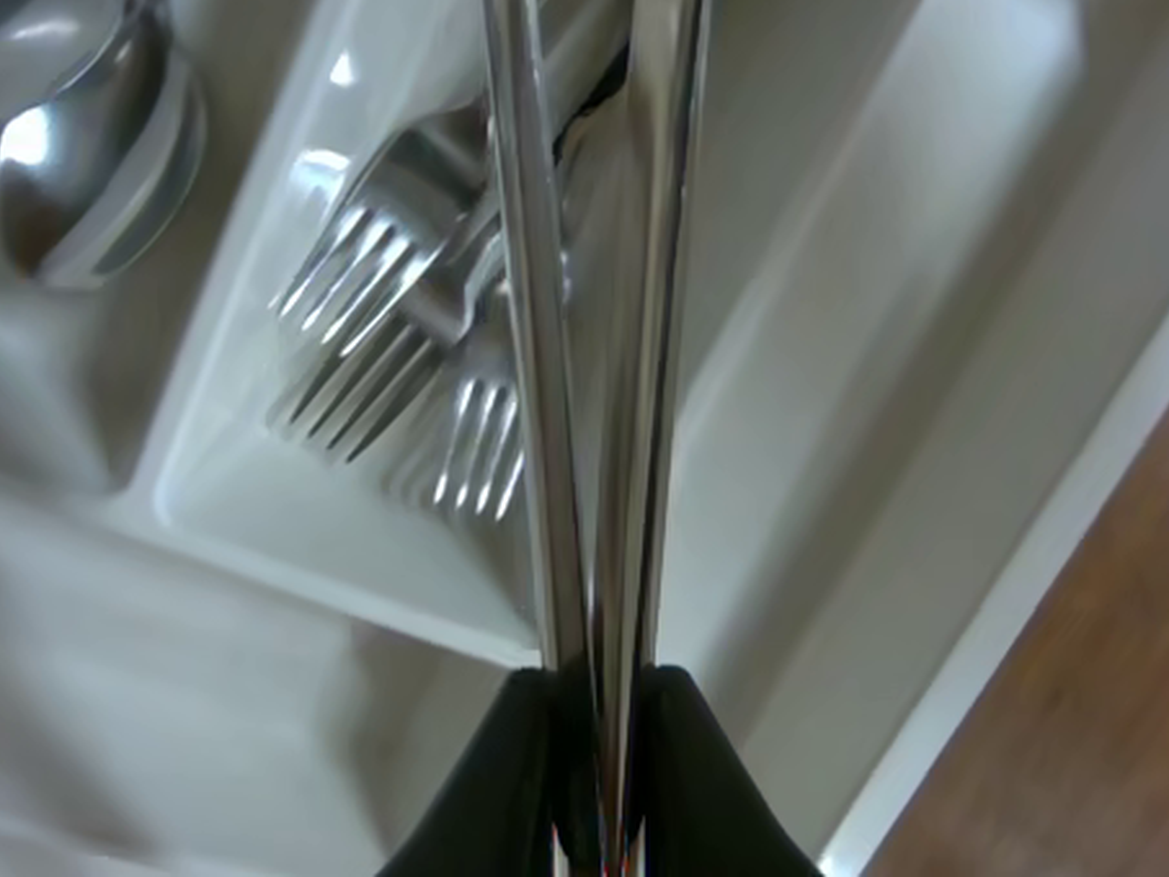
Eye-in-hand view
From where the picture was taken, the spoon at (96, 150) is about 18 centimeters away.
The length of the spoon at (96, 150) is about 5 centimeters.
